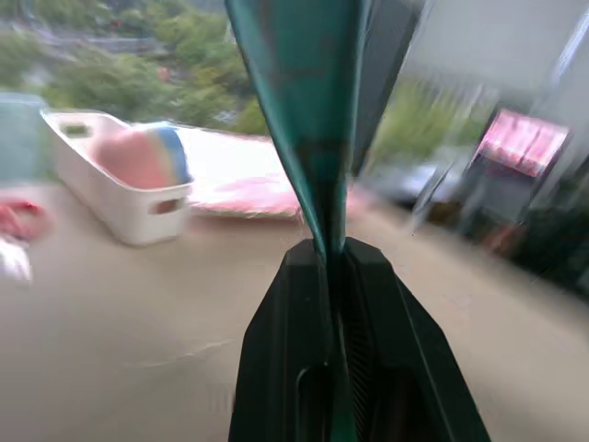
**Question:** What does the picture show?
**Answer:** A black gripper holds a piece of teal material above a blurry pale surface, with a white basket, pink items and greenery in the background.

**Question:** How far is the point at pixel column 307, row 111 from where the picture was taken (centimeters)?
**Answer:** Depth: 8.3 centimeters.

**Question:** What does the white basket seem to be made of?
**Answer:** Plastic

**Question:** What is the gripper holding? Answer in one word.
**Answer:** Cloth

